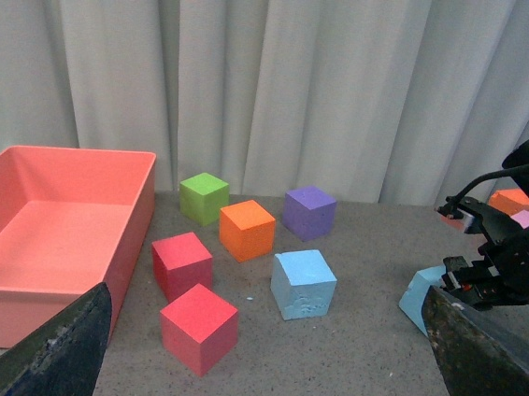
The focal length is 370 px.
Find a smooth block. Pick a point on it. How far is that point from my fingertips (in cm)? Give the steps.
Where the fingertips would meet: at (267, 297), depth ≈ 10.2 cm
Smooth block: at (199, 322), depth ≈ 37.7 cm
Forward = object depth − fingertip depth = 37.7 − 10.2 = 27.5 cm
Right of the fingertips ≈ -4.0 cm
Down from the fingertips ≈ 7.6 cm
Total distance = √(forward² + right² + down²) = √(27.5² + (-4.0)² + 7.6²) = 28.8 cm
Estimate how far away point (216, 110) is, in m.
0.63
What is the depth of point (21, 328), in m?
0.38
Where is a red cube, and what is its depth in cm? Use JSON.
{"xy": [183, 261], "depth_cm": 45.4}
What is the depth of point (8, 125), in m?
0.65
